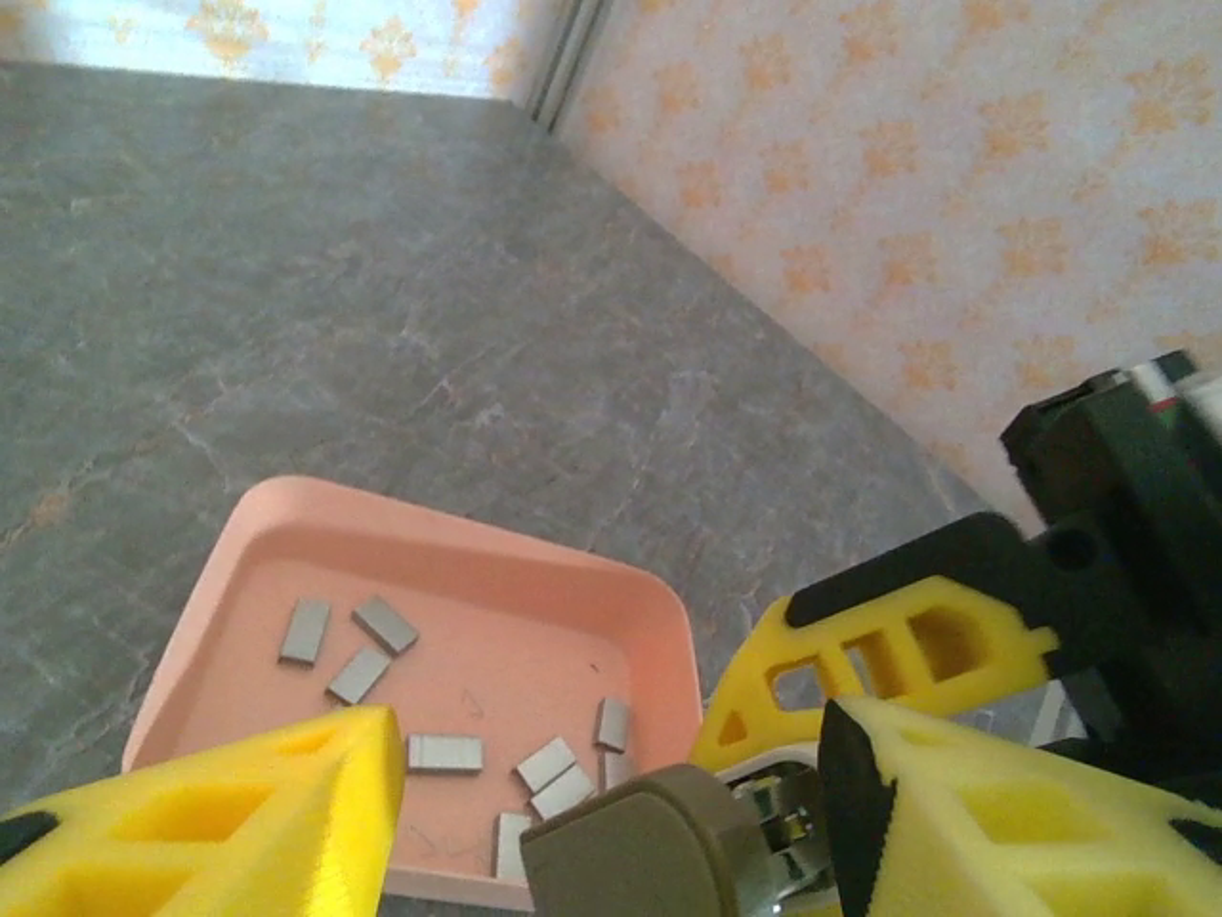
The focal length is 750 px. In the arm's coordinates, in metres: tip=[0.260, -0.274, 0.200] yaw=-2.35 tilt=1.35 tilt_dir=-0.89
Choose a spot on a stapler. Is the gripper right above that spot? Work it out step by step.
Stapler: at (631, 841)
Going straight down, the gripper lands at: (523, 836)
Offset right in the image ≈ 0.010 m
Offset up in the image ≈ -0.004 m
Image right, in the arm's axes = (cos(yaw), sin(yaw)) = (cos(-2.35), sin(-2.35)) = (-0.703, -0.711)
Image up, in the arm's axes = (-sin(yaw), cos(yaw)) = (0.711, -0.703)
Move = offset right * image right + offset up * image up = 0.010 * (-0.703, -0.711) + (-0.004) * (0.711, -0.703) = (-0.010, -0.004) m
Goal = tip + move = (0.260, -0.274) + (-0.010, -0.004) = (0.250, -0.278) m
Length of the move = sqrt((-0.010)^2 + (-0.004)^2) = 0.011 m
Lined up (within 0.02 m)? 0.011 < 0.02, so yes
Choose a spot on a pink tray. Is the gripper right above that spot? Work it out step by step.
Pink tray: at (478, 660)
Going straight down, the gripper lands at: (523, 836)
Offset right in the image ≈ 0.024 m (measured in the arm's xy plane; from this camera angle, the point appears left of the landing spot)
Offset up in the image ≈ 0.135 m
Image right, in the arm's axes = (cos(yaw), sin(yaw)) = (cos(-2.35), sin(-2.35)) = (-0.703, -0.711)
Image up, in the arm's axes = (-sin(yaw), cos(yaw)) = (0.711, -0.703)
Move = offset right * image right + offset up * image up = 0.024 * (-0.703, -0.711) + 0.135 * (0.711, -0.703) = (0.079, -0.112) m
Goal = tip + move = (0.260, -0.274) + (0.079, -0.112) = (0.339, -0.386) m
Length of the move = sqrt(0.079^2 + (-0.112)^2) = 0.137 m
Lined up (within 0.02 m)? 0.137 >= 0.02, so no
